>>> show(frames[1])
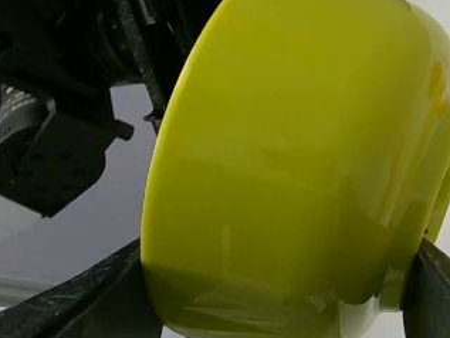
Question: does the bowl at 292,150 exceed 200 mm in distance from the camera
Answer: nope

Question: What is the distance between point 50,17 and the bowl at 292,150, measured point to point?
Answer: 191 mm

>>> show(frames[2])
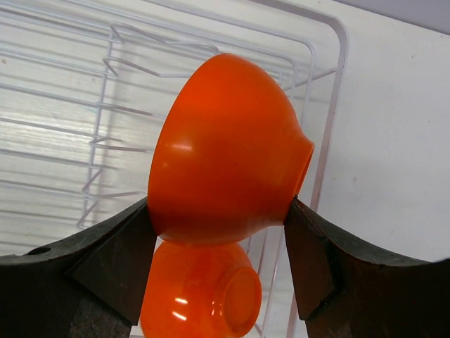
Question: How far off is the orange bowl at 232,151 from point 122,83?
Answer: 217 mm

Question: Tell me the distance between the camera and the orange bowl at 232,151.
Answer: 116 mm

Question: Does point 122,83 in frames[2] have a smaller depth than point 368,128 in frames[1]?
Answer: nope

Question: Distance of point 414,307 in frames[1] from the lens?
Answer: 121 mm

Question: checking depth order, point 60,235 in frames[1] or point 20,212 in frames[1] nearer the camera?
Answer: point 20,212 in frames[1]

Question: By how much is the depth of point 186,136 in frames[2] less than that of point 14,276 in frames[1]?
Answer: 731 mm

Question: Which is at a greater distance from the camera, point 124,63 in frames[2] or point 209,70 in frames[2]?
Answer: point 124,63 in frames[2]

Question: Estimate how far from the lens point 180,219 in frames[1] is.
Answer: 118 mm

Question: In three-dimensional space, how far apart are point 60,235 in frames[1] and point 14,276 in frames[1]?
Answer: 89 mm

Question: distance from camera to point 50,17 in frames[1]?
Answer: 265 mm

